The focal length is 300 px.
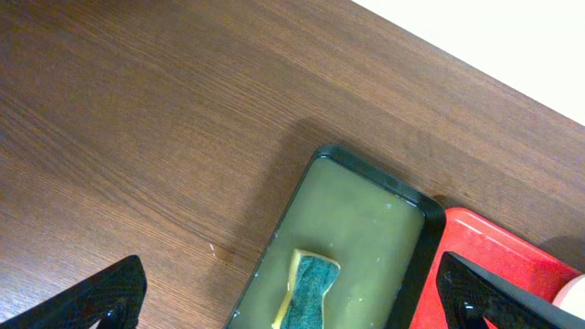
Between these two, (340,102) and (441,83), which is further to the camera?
(441,83)

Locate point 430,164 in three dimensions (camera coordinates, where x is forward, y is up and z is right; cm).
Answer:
(42.9, 0.2, 19.8)

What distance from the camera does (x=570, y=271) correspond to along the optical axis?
0.413 meters

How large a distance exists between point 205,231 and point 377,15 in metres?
0.414

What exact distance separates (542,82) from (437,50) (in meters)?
0.166

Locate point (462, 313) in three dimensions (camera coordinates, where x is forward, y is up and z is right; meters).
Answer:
(0.083, -0.042, 0.048)

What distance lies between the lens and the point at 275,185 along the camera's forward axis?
383 millimetres

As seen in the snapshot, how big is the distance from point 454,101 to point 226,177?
0.365 meters

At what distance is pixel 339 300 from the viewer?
36.2 cm

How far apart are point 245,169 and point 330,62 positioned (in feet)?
0.666

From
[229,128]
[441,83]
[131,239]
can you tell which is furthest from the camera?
[441,83]

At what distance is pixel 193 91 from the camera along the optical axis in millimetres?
392

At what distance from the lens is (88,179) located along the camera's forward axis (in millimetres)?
347

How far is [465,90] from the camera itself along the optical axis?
1.536 ft

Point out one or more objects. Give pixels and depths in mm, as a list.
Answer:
- sponge (306, 292): 336 mm

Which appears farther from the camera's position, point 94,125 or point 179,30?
point 179,30

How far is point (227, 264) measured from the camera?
1.158ft

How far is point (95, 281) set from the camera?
74 mm
